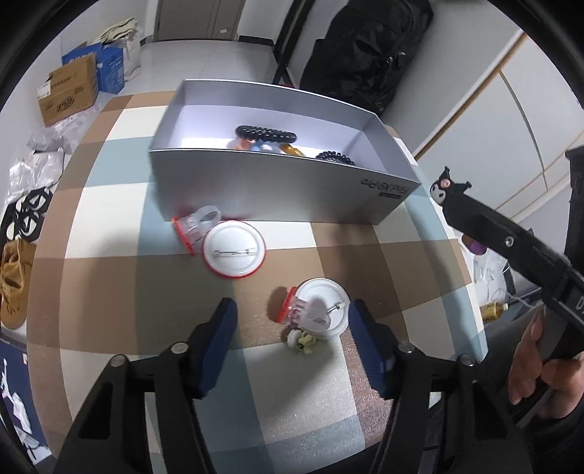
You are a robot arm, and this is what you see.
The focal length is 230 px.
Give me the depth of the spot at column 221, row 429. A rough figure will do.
4 inches.
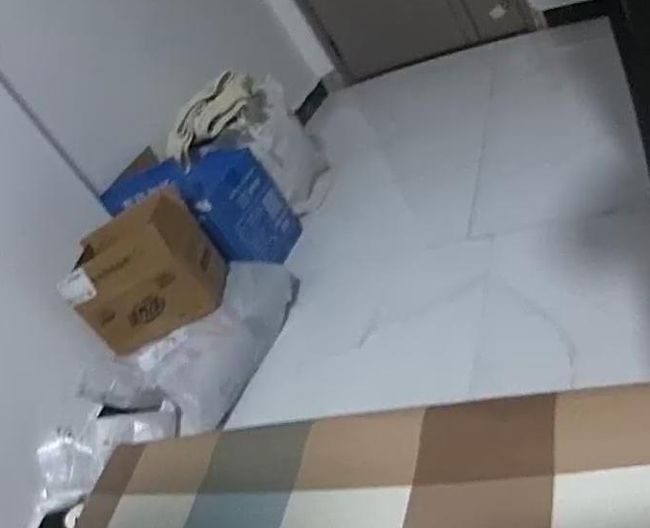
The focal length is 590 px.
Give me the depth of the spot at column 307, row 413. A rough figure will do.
38 inches.
